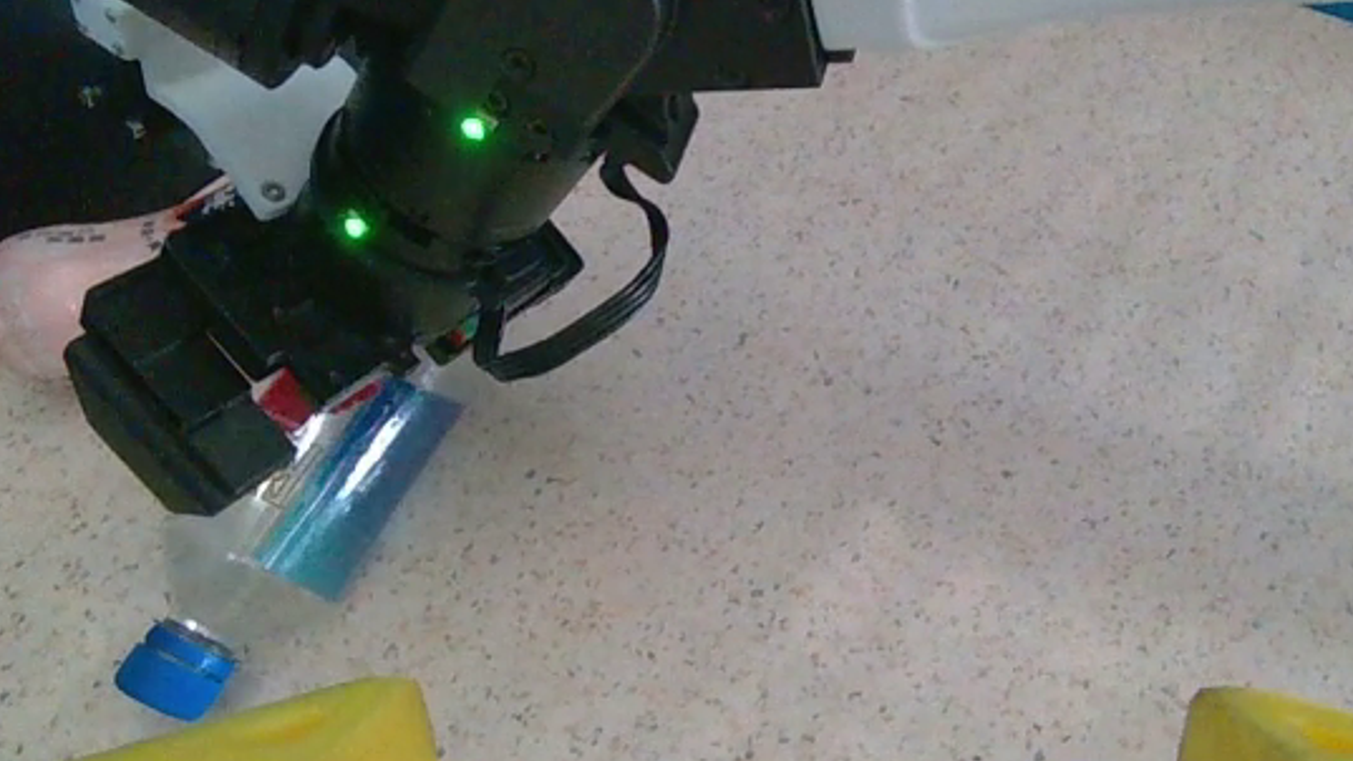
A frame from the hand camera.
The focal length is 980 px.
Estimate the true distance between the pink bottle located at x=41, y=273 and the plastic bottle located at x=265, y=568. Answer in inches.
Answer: 5.8 inches
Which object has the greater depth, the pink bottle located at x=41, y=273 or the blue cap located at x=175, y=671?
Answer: the pink bottle
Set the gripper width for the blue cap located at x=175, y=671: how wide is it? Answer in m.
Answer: 0.029 meters
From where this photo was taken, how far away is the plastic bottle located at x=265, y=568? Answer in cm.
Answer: 36.5 centimeters
